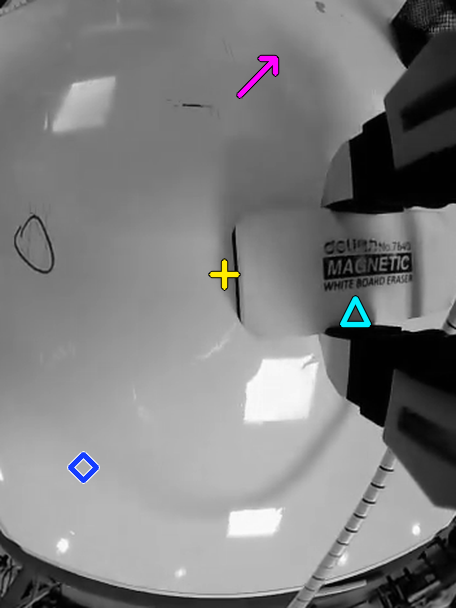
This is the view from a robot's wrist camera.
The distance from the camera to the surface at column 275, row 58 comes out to 107 millimetres.
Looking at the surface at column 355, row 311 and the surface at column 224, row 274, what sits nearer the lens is the surface at column 355, row 311.
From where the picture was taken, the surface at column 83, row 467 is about 137 millimetres away.
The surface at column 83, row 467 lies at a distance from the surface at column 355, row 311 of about 179 millimetres.
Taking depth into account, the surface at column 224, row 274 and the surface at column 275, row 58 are 129 millimetres apart.
